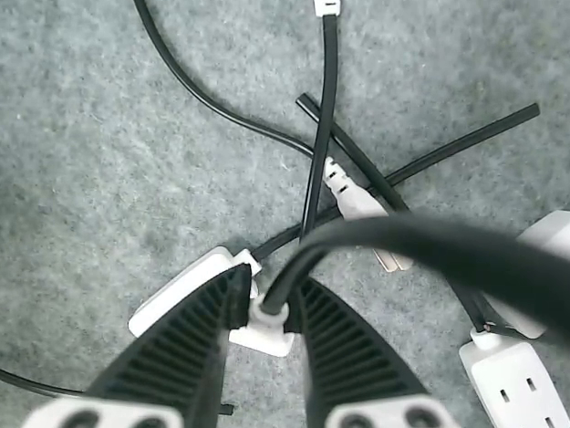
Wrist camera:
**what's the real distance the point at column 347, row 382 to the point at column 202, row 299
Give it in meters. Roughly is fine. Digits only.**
0.04

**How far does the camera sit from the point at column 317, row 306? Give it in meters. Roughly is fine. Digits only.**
0.11

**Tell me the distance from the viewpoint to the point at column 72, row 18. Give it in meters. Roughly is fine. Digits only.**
0.17

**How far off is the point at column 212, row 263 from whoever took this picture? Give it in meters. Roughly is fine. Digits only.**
0.17

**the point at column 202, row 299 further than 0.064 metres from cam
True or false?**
true

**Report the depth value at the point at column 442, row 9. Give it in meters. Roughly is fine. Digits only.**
0.16

